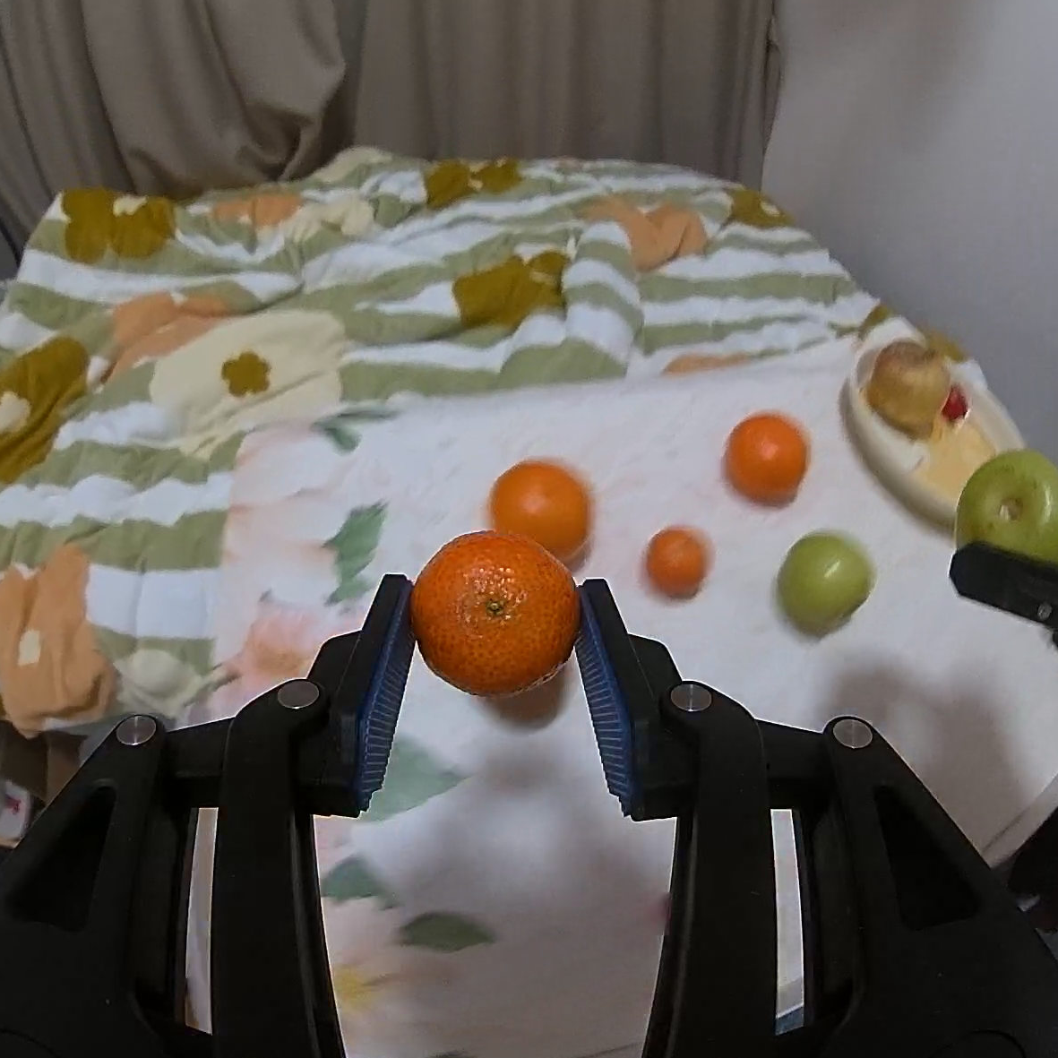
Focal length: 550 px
Not the length, the width: how wide is the small orange at (492, 605)? -> approximately 34 mm
Which one is closer to the lens, the green fruit at (825, 576) or the small orange at (492, 605), in this image? -> the small orange
